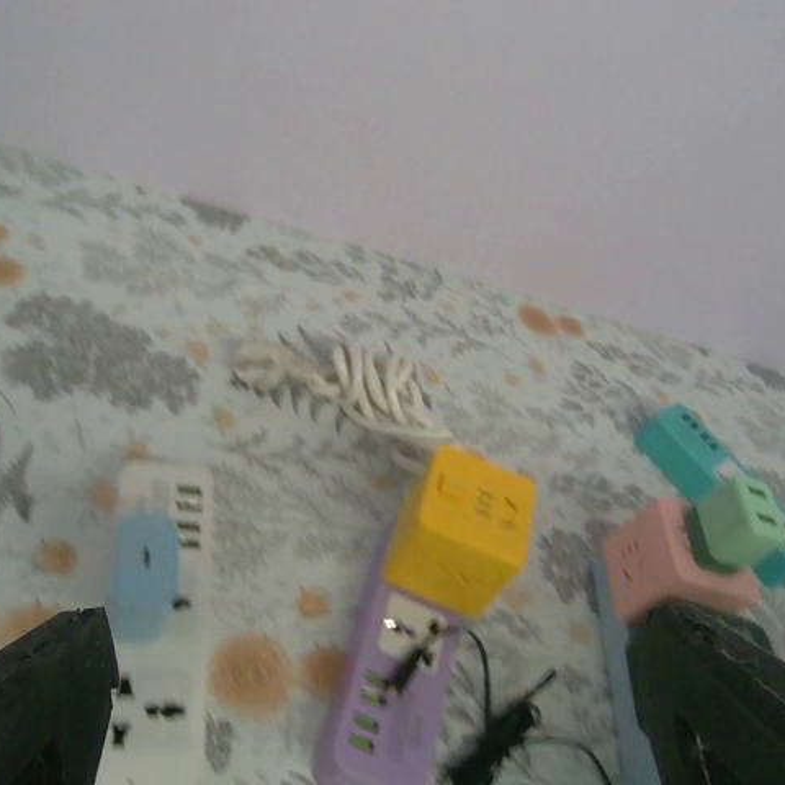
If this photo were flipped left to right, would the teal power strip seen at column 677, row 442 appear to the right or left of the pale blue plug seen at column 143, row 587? Left.
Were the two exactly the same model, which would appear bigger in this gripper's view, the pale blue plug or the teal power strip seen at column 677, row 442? The pale blue plug.
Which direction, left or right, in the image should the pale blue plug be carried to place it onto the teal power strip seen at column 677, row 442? Right.
